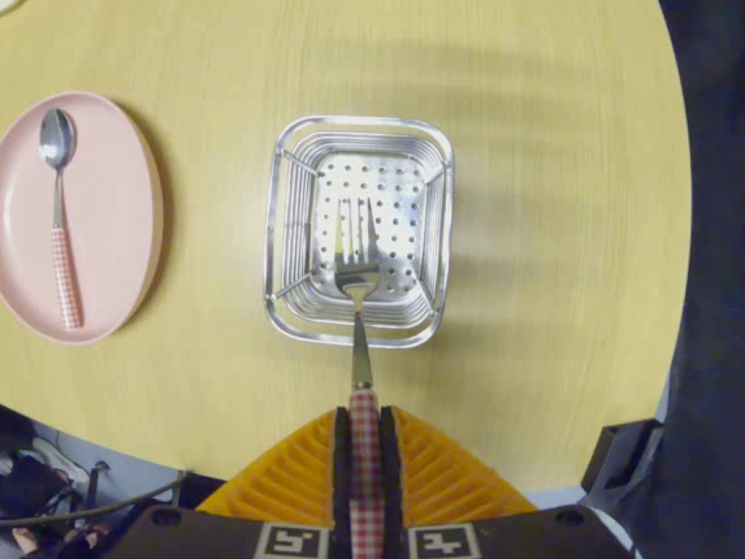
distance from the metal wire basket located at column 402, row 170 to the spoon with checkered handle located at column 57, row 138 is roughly 27.5 cm
